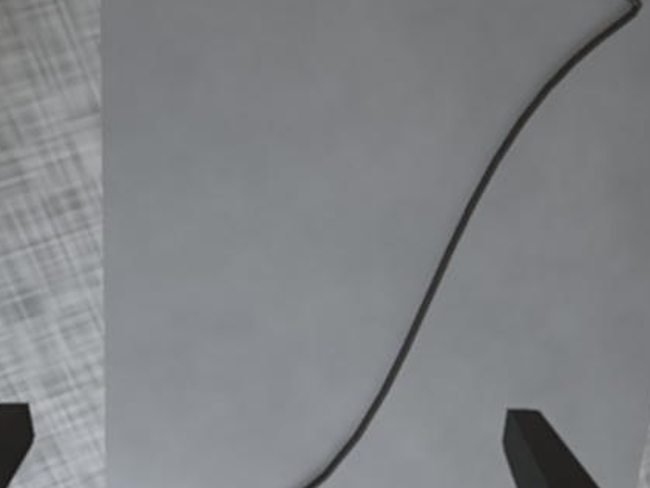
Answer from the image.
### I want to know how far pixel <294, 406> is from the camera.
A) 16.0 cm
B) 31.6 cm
B) 31.6 cm

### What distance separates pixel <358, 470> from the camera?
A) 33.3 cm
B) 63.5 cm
A) 33.3 cm

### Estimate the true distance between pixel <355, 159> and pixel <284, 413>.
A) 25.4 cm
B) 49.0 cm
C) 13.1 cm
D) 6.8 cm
C) 13.1 cm

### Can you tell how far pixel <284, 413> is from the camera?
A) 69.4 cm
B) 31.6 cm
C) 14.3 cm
B) 31.6 cm

